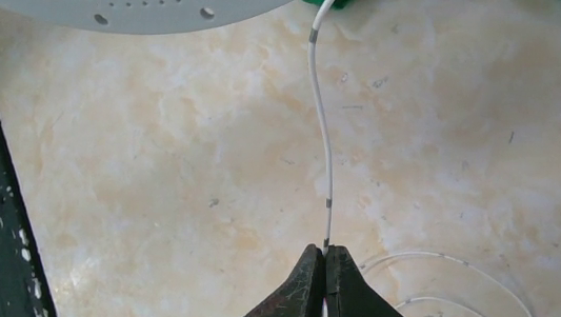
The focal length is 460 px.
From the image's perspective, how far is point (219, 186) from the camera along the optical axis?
1.111 ft

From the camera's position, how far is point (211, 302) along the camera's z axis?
322 mm

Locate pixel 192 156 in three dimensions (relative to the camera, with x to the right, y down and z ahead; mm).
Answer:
(-65, -1, 355)

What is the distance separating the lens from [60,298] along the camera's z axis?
0.382 m

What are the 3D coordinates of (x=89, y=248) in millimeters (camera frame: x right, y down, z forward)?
(-150, 72, 379)

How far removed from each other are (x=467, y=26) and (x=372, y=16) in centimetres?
6.5

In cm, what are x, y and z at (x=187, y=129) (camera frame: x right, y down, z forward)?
(-6.9, -2.2, 36.2)

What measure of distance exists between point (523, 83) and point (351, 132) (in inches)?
4.37

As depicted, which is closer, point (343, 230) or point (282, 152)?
point (343, 230)

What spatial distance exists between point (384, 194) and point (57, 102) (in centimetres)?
30.5

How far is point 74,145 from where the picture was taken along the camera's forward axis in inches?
16.11

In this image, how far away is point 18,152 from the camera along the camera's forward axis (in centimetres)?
43.7

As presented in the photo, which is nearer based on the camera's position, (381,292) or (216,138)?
(381,292)

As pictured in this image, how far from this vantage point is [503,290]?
24.1 cm

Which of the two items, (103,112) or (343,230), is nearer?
(343,230)

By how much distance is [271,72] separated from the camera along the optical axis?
1.114 feet

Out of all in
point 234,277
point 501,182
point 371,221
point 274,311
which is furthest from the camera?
point 234,277

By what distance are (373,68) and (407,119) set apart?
44 mm

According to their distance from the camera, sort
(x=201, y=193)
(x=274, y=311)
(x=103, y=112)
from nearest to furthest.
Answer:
(x=274, y=311), (x=201, y=193), (x=103, y=112)

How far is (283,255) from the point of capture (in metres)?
0.305

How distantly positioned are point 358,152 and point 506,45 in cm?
11.3

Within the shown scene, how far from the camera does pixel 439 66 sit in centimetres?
28.5
